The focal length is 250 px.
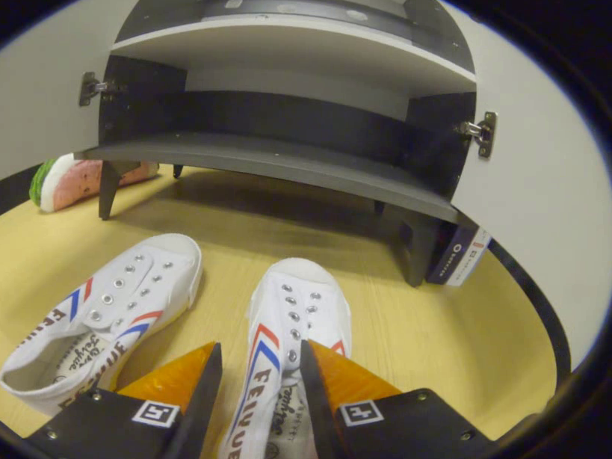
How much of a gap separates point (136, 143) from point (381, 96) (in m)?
0.432

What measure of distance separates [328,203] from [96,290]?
39.6 cm

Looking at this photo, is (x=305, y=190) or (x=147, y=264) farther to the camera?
(x=305, y=190)

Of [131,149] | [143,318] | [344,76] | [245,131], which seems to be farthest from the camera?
[245,131]

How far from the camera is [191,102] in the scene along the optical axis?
0.384 meters

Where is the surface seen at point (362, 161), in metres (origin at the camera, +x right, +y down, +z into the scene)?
(0.092, -0.121, 0.357)

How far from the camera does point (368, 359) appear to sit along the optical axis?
0.556 ft

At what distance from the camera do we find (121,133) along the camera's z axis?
0.245 m

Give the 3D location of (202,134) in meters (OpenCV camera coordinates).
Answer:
(-0.166, -0.188, 0.348)

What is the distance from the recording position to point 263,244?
283 millimetres

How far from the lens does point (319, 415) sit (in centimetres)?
7.1

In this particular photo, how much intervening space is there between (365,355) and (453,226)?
0.202 metres

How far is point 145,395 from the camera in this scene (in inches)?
2.34

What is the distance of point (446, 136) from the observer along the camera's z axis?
26.9cm

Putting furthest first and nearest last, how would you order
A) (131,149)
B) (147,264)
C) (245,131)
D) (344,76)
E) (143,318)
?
(245,131) > (344,76) > (131,149) > (147,264) > (143,318)

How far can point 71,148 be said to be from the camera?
0.160m

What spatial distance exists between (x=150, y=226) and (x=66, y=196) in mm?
176

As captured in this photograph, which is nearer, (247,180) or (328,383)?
(328,383)

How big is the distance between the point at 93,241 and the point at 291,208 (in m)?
0.300

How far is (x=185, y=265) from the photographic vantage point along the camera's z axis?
16.7cm

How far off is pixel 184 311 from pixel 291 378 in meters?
0.111

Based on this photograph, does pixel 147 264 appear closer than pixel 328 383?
No

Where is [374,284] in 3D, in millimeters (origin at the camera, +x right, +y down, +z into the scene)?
(81, 69, 262)
